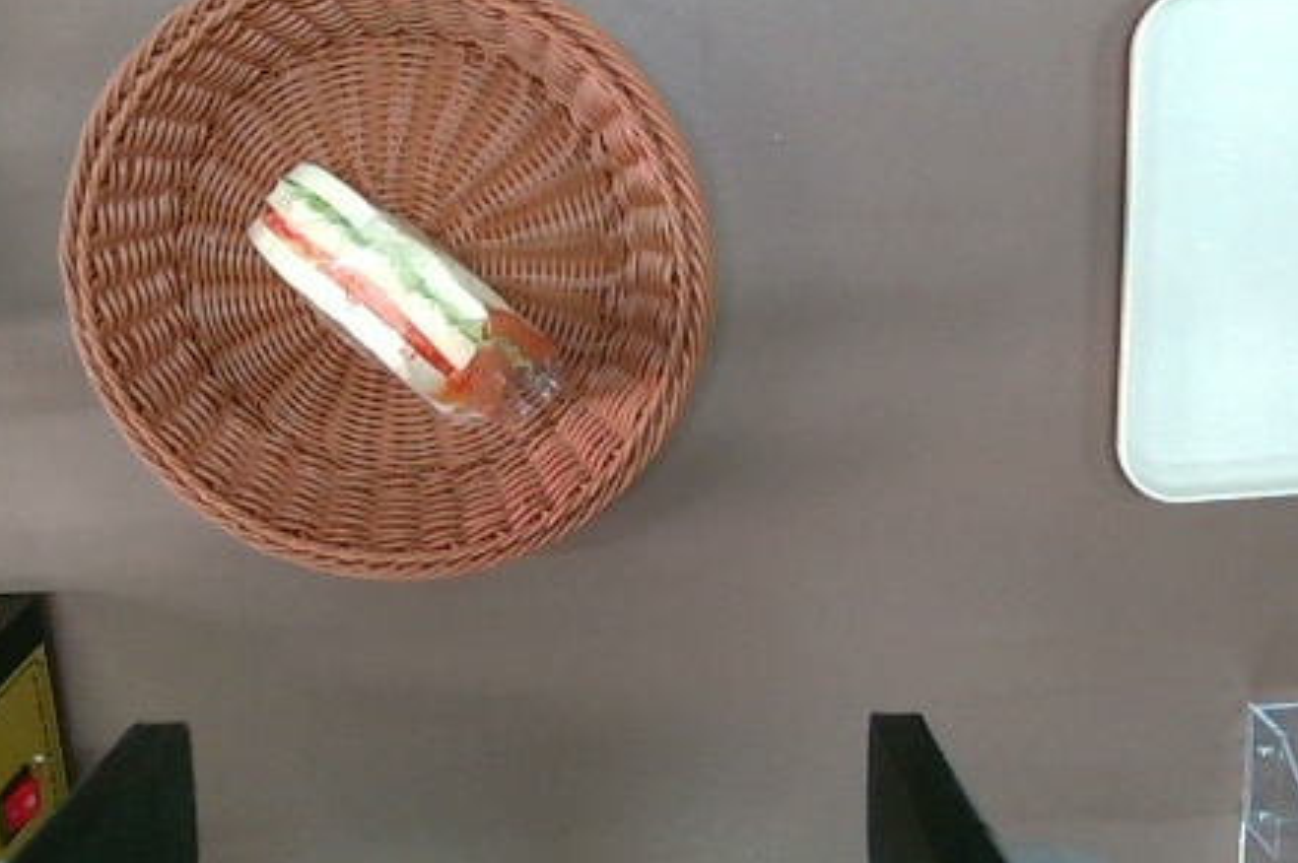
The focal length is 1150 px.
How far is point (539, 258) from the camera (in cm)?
56.4
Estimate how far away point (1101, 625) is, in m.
0.62
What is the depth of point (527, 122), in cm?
54.8
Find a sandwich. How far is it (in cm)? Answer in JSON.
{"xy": [400, 297], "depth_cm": 47.7}
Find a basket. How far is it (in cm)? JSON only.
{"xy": [190, 391], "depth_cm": 56.4}
